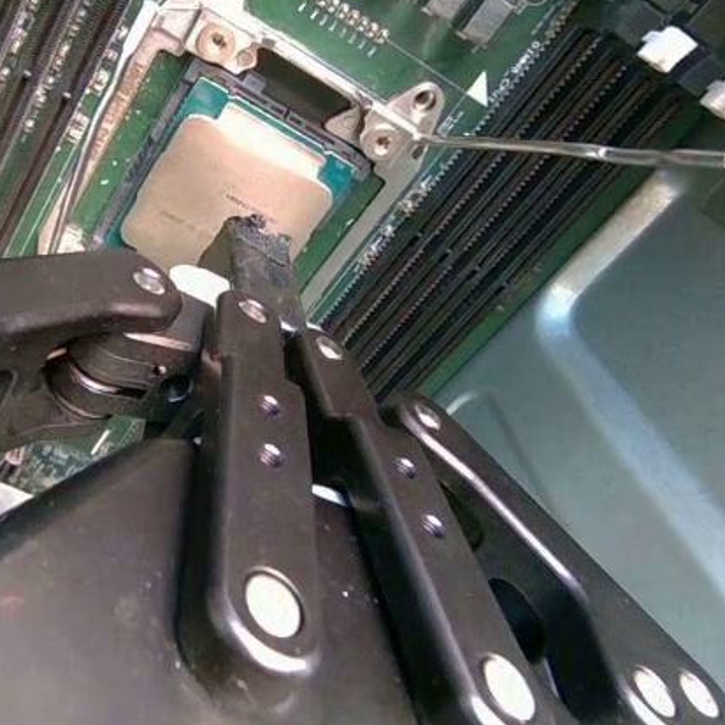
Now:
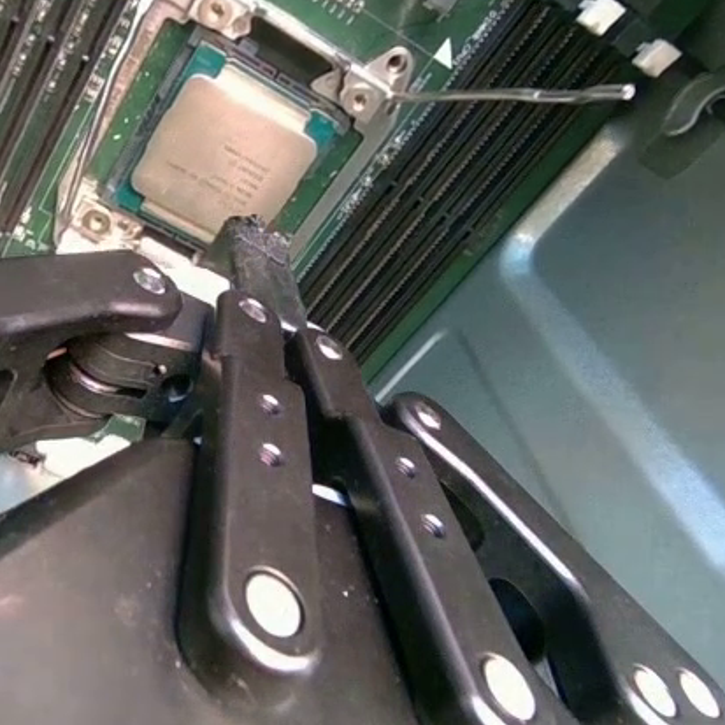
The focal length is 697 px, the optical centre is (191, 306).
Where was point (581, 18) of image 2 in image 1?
[644, 52]
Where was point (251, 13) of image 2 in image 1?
[258, 44]
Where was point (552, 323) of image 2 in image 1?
[601, 398]
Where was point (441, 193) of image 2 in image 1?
[471, 244]
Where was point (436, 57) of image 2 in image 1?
[469, 93]
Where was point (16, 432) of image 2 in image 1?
on the gripper
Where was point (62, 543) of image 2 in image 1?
on the gripper
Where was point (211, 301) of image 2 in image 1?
moved
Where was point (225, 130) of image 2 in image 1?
[228, 177]
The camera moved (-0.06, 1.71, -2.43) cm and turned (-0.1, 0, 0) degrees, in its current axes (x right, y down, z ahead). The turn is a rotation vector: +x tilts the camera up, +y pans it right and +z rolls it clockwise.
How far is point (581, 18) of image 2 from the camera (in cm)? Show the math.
Match in image 1: (644, 52)
Lens distortion: small
With the camera's turn undone = (644, 52) rotated by (0.1, 0, 0) degrees = (644, 51)
Disparity in x = 644 − 581 = 63 px
Pixels from centre = 644 − 191 = 453 px
Depth = (focal length × move right − pixels from centre × move ahead) ÷ disparity = (697 × (-0.06) − 453 × (-2.43)) ÷ 63 = (-41.82 − (-1100.79)) ÷ 63 = 1058.97 ÷ 63 = 16.8 cm
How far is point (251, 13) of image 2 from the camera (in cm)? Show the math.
Match in image 1: (258, 44)
Lens distortion: small
With the camera's turn undone = (258, 44) rotated by (0.1, 0, 0) degrees = (258, 43)
Disparity in y = 43 − 13 = 30 px
Pixels from centre = 43 − 306 = -263 px
Depth = (focal length × move down − pixels from centre × move ahead) ÷ disparity = (697 × 1.71 − (-263) × (-2.43)) ÷ 30 = (1191.87 − 639.09) ÷ 30 = 552.78 ÷ 30 = 18.4 cm
